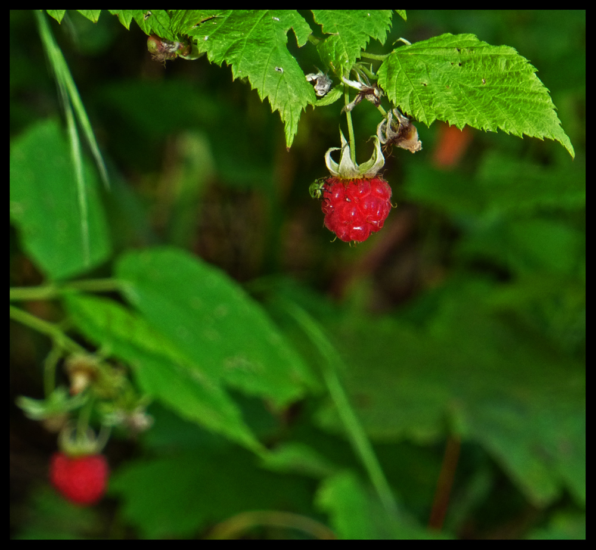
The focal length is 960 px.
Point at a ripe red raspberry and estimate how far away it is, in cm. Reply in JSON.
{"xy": [355, 207], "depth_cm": 19.7}
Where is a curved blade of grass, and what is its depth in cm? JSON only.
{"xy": [344, 405], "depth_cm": 30.5}
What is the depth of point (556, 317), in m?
0.38
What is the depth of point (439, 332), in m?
0.36
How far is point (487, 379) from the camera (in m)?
0.34
